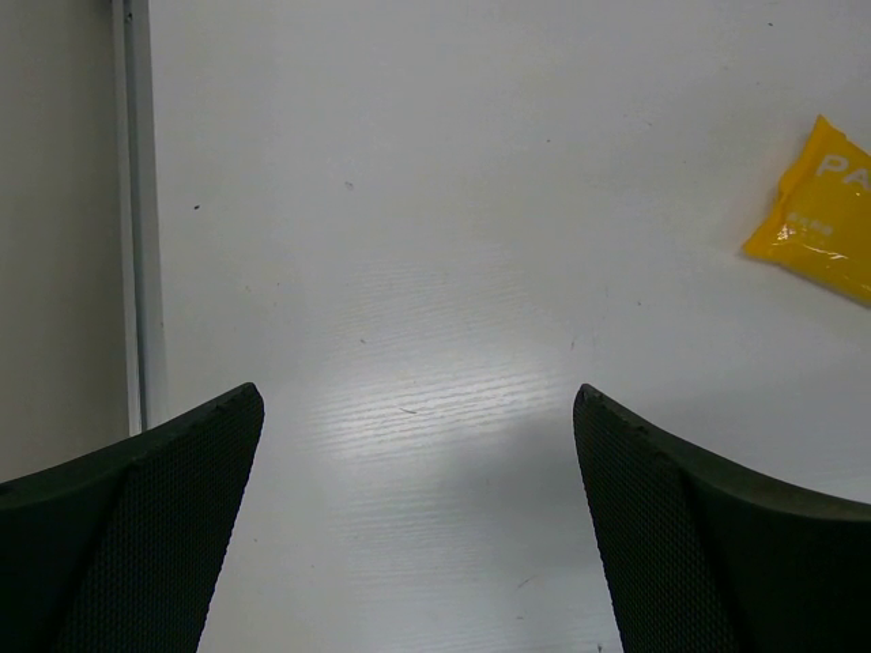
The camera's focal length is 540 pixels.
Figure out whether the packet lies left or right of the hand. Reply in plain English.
My answer: right.
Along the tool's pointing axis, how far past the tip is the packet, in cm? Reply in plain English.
It's 16.3 cm.
